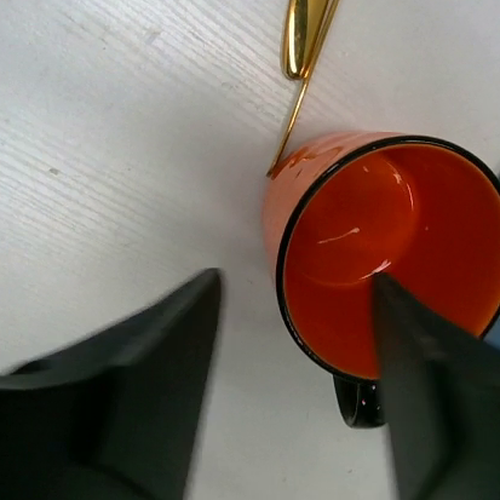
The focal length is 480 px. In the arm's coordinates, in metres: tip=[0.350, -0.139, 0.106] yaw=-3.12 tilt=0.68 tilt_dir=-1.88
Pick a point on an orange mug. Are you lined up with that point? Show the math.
Orange mug: pixel (362, 203)
Where the gripper would land if lowered straight down: (265, 232)
Error right in the picture ≈ 0.050 m
Error up in the picture ≈ 0.007 m
Picture right, in the arm's axes = (cos(yaw), sin(yaw)) = (cos(-3.12), sin(-3.12)) = (-1.000, -0.022)
Picture up, in the arm's axes = (-sin(yaw), cos(yaw)) = (0.022, -1.000)
Move = error right · picture right + error up · picture up = 0.050 · (-1.000, -0.022) + 0.007 · (0.022, -1.000) = (-0.050, -0.008) m
Target = tip + move = (0.350, -0.139) + (-0.050, -0.008) = (0.300, -0.147) m
Length of the move = √((-0.050)² + (-0.008)²) = 0.051 m
Lined up (within 0.02 m)? 0.051 ≥ 0.02, so no
